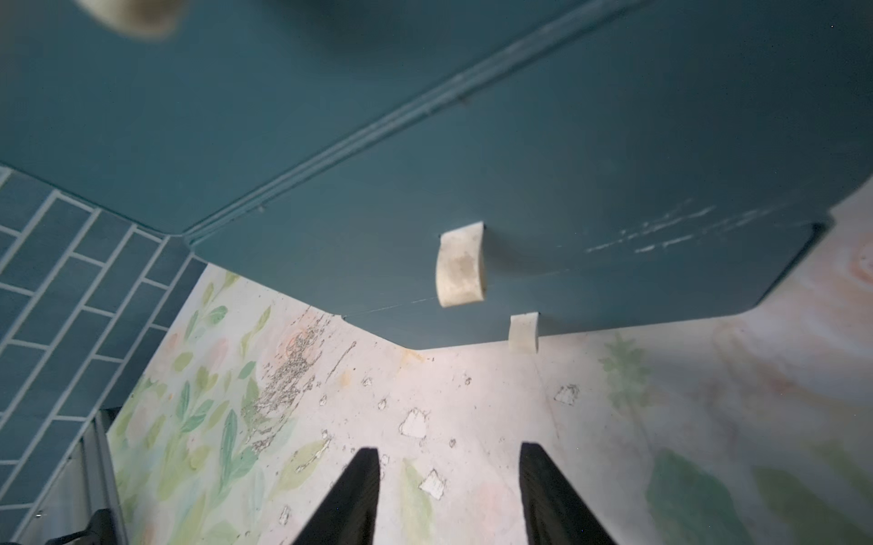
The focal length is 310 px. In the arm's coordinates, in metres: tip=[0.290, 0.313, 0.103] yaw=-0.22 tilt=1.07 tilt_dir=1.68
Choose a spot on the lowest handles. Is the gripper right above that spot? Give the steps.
Lowest handles: at (523, 332)
Spot straight below the gripper: (527, 463)
Gap right in the image ≈ 0.019 m
Gap up in the image ≈ 0.049 m
Image right, in the arm's axes = (cos(yaw), sin(yaw)) = (cos(-0.22), sin(-0.22)) = (0.976, -0.218)
Image up, in the arm's axes = (-sin(yaw), cos(yaw)) = (0.218, 0.976)
Move = gap right × image right + gap up × image up = 0.019 × (0.976, -0.218) + 0.049 × (0.218, 0.976) = (0.029, 0.044) m
Target = tip + move = (0.290, 0.313) + (0.029, 0.044) = (0.319, 0.357) m
Length of the move = √(0.029² + 0.044²) = 0.053 m
Lined up (within 0.02 m)? 0.053 ≥ 0.02, so no
